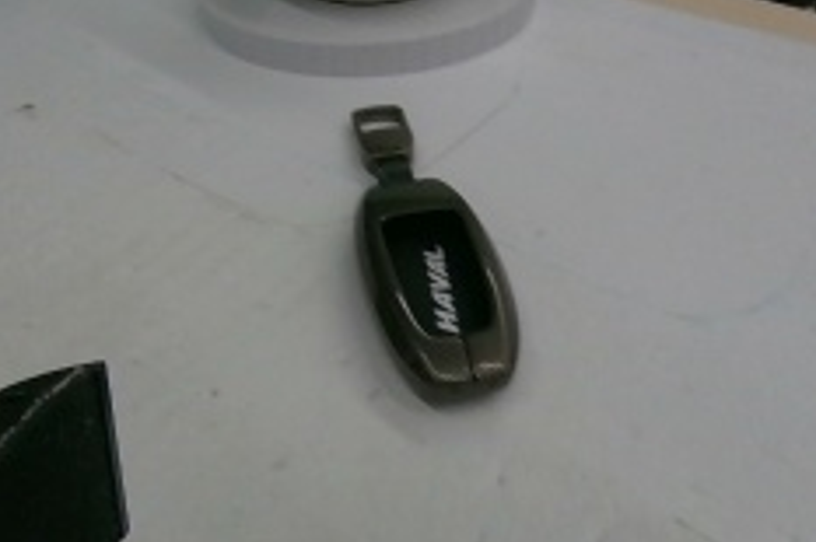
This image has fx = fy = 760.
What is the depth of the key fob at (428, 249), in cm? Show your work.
True size ≈ 3.9 cm
Endpoints: (362, 272), (485, 231)
Size in pixels = sqrt((485 - 362)^2 + (272 - 231)^2) = 130 px
Depth = focal length * true size / size in pixels = 760 * 3.9 / 130 = 22.8 cm
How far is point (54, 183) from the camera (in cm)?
28.3
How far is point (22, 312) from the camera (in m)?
0.23
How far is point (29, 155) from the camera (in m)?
0.30
